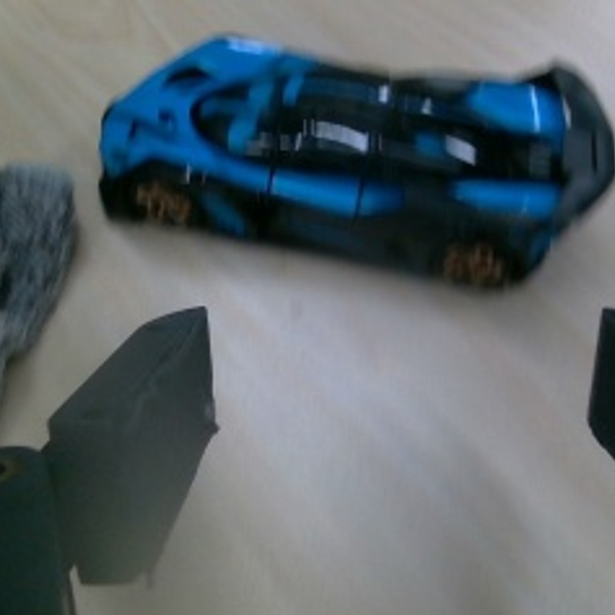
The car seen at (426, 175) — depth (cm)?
Roughly 15.1cm
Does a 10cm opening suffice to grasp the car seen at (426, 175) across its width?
Yes
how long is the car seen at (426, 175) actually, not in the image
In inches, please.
Roughly 5.6in
